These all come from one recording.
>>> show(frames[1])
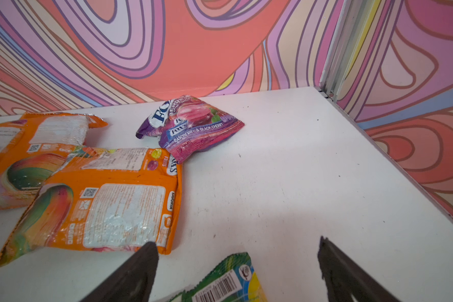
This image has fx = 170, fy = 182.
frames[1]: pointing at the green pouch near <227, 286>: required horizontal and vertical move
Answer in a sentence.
Depth aside, aligning with the green pouch near <227, 286> needs a move of 0 centimetres to the left and 6 centimetres down.

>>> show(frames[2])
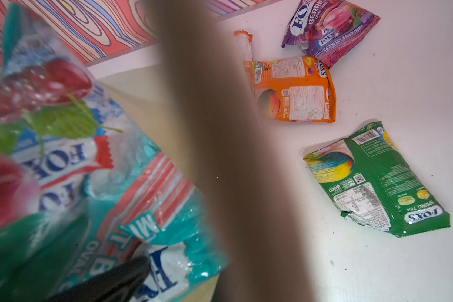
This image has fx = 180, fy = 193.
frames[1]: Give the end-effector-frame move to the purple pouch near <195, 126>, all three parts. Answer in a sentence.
In gripper coordinates, the offset from the fingertips to the purple pouch near <195, 126> is 5 centimetres to the left, 1 centimetre up and 17 centimetres forward.

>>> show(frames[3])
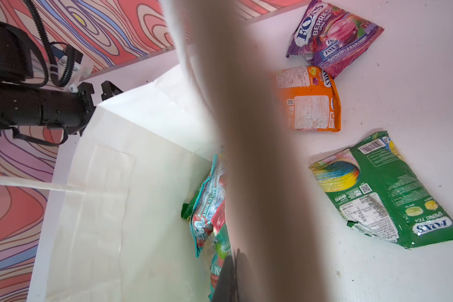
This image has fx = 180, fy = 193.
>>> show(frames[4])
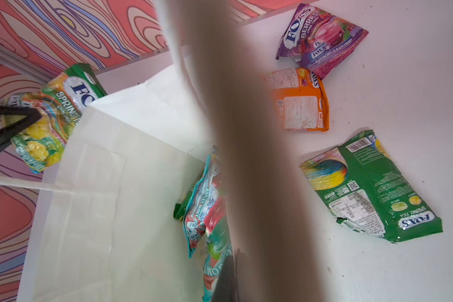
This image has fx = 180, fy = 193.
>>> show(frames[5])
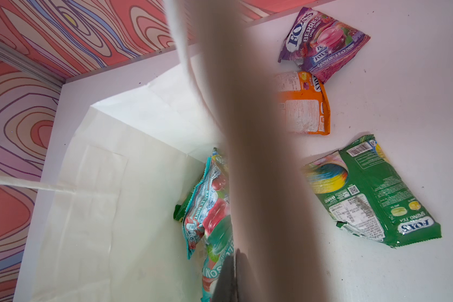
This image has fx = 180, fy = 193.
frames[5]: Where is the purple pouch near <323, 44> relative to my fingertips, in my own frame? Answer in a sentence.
The hand-frame displacement from the fingertips to the purple pouch near <323, 44> is 18 centimetres to the right, 12 centimetres up and 34 centimetres forward.

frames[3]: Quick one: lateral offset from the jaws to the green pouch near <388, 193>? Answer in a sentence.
The lateral move that lines the hand up with the green pouch near <388, 193> is 23 centimetres to the right.

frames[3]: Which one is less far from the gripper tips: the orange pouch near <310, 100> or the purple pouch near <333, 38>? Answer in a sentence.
Of the orange pouch near <310, 100> and the purple pouch near <333, 38>, the fingers are closer to the orange pouch.

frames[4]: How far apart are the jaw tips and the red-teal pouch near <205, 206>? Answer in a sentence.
Measured from the fingertips, the red-teal pouch near <205, 206> is 13 centimetres away.

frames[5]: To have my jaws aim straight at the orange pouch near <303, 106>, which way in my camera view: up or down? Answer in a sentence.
To point right at the orange pouch near <303, 106>, the image-frame shift for the gripper is up.

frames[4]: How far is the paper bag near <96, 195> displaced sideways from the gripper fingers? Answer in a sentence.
To be in line with the paper bag near <96, 195>, the fingertips should slide 12 centimetres to the left.

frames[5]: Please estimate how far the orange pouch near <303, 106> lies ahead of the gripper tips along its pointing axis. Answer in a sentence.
Looking down the gripper's axis, the fingertips are behind the orange pouch near <303, 106> by 28 centimetres.

